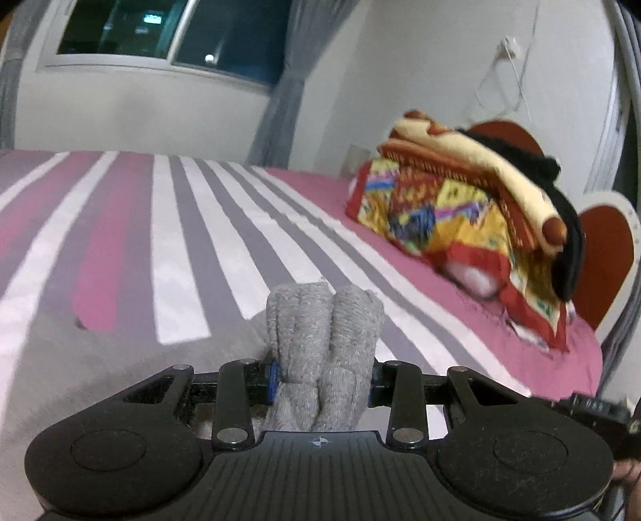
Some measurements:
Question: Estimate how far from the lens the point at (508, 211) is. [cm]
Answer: 62.8cm

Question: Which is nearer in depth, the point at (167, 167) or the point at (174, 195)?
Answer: the point at (174, 195)

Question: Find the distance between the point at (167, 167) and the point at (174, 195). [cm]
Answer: 34.6cm

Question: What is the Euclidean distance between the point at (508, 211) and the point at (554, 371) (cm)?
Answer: 41.1cm

